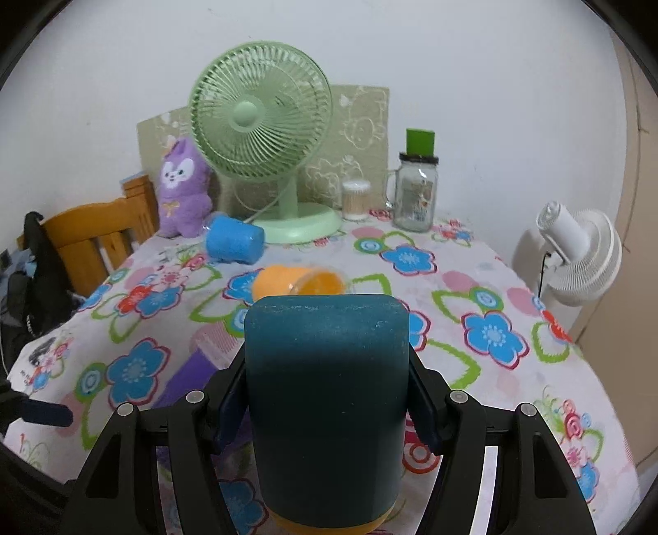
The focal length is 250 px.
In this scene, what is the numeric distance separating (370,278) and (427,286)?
7.4 centimetres

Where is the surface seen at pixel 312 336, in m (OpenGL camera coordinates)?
(-0.005, -0.018, -0.084)

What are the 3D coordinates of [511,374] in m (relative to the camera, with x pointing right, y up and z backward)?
(0.173, -0.086, -0.179)

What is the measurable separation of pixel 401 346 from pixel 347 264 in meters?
0.268

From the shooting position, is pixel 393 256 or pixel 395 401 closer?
pixel 395 401

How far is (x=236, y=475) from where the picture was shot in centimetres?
12.6

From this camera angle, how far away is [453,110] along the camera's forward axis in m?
0.426

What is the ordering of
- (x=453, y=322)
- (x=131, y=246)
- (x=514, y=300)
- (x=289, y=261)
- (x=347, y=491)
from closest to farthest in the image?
(x=347, y=491), (x=453, y=322), (x=514, y=300), (x=289, y=261), (x=131, y=246)

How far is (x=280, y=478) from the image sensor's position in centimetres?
7.9

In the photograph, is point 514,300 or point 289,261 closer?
point 514,300

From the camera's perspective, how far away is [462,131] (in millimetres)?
454

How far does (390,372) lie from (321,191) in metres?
0.515

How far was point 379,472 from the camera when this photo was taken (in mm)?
79

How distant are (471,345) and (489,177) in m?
0.520

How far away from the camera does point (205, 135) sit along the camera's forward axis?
293 millimetres

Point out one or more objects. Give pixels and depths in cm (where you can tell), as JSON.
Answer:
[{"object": "white fan", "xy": [580, 255]}, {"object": "green fan", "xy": [263, 132], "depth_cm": 28.1}, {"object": "teal cup", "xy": [327, 395], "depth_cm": 8.2}]

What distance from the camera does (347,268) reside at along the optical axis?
0.341 m

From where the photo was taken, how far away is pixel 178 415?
6.2 cm
